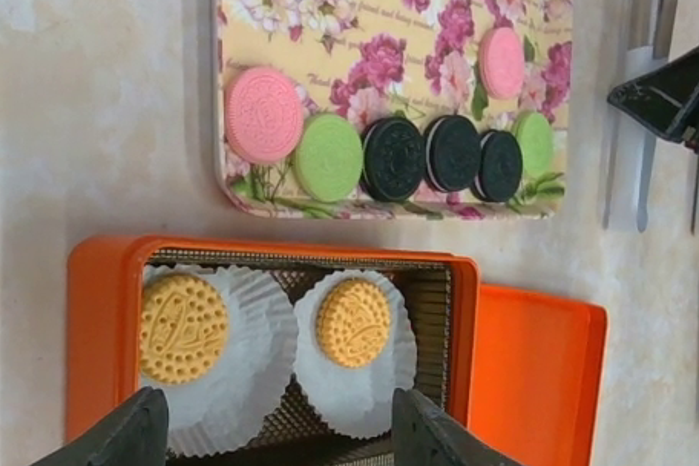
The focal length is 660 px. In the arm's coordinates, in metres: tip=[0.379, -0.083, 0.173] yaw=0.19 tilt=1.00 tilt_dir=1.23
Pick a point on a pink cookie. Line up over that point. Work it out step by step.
Pink cookie: pixel (264, 109)
Where the gripper would land: (45, 347)
Gap right in the picture ≈ 0.100 m
Gap up in the picture ≈ 0.109 m
Picture right, in the arm's axes = (cos(yaw), sin(yaw)) = (cos(0.19), sin(0.19)) = (0.982, 0.189)
Picture up, in the arm's axes = (-sin(yaw), cos(yaw)) = (-0.189, 0.982)
Move = gap right * picture right + gap up * picture up = 0.100 * (0.982, 0.189) + 0.109 * (-0.189, 0.982) = (0.078, 0.126) m
New position = tip + move = (0.379, -0.083) + (0.078, 0.126) = (0.457, 0.043) m
Length of the move = sqrt(0.078^2 + 0.126^2) = 0.148 m
Lined up before the move (within 0.02 m)? 0.148 >= 0.02, so no
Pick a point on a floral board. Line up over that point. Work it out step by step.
Floral board: pixel (364, 19)
Where the gripper would land: (45, 347)
Gap right in the picture ≈ 0.170 m
Gap up in the picture ≈ 0.168 m
Picture right, in the arm's axes = (cos(yaw), sin(yaw)) = (cos(0.19), sin(0.19)) = (0.982, 0.189)
Picture up, in the arm's axes = (-sin(yaw), cos(yaw)) = (-0.189, 0.982)
Move = gap right * picture right + gap up * picture up = 0.170 * (0.982, 0.189) + 0.168 * (-0.189, 0.982) = (0.135, 0.197) m
New position = tip + move = (0.379, -0.083) + (0.135, 0.197) = (0.514, 0.114) m
Length of the move = sqrt(0.135^2 + 0.197^2) = 0.239 m
Lined up before the move (within 0.02 m)? 0.239 >= 0.02, so no
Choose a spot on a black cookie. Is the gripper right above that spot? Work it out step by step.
Black cookie: pixel (390, 141)
Where the gripper would land: (45, 347)
Gap right in the picture ≈ 0.183 m
Gap up in the picture ≈ 0.103 m
Picture right, in the arm's axes = (cos(yaw), sin(yaw)) = (cos(0.19), sin(0.19)) = (0.982, 0.189)
Picture up, in the arm's axes = (-sin(yaw), cos(yaw)) = (-0.189, 0.982)
Move = gap right * picture right + gap up * picture up = 0.183 * (0.982, 0.189) + 0.103 * (-0.189, 0.982) = (0.160, 0.136) m
New position = tip + move = (0.379, -0.083) + (0.160, 0.136) = (0.539, 0.053) m
Length of the move = sqrt(0.160^2 + 0.136^2) = 0.210 m
Lined up (within 0.02 m)? 0.210 >= 0.02, so no
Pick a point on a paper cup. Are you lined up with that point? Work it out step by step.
Paper cup: pixel (219, 405)
Where the gripper would land: (45, 347)
Gap right in the picture ≈ 0.080 m
Gap up in the picture ≈ -0.032 m
Picture right, in the arm's axes = (cos(yaw), sin(yaw)) = (cos(0.19), sin(0.19)) = (0.982, 0.189)
Picture up, in the arm's axes = (-sin(yaw), cos(yaw)) = (-0.189, 0.982)
Move = gap right * picture right + gap up * picture up = 0.080 * (0.982, 0.189) + (-0.032) * (-0.189, 0.982) = (0.085, -0.016) m
New position = tip + move = (0.379, -0.083) + (0.085, -0.016) = (0.464, -0.099) m
Length of the move = sqrt(0.085^2 + (-0.016)^2) = 0.086 m
Lined up (within 0.02 m)? 0.086 >= 0.02, so no
